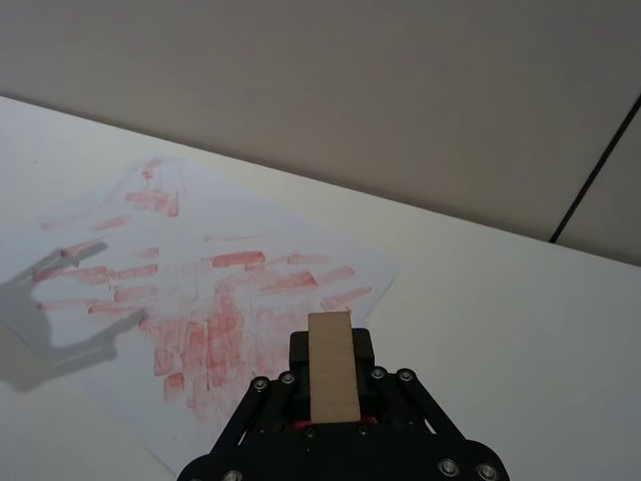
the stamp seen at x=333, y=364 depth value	0.146 m
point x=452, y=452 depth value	0.103 m
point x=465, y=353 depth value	0.272 m
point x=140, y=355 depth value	0.266 m
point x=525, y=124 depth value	0.294 m
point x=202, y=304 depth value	0.295 m
